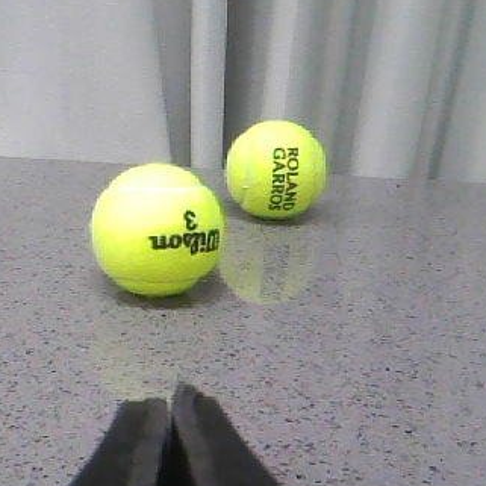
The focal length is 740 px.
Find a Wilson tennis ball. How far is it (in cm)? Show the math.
Location: (158, 218)
Edges: (109, 277), (202, 184)
Span in the image = √((202 - 109)² + (277 - 184)²) = 132 px
True span ≈ 6.5 cm
Depth = focal length · true span / span in the image = 740 · 6.5 / 132 = 36.4 cm
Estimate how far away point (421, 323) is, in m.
0.374
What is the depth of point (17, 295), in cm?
38.4
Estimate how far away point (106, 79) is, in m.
0.624
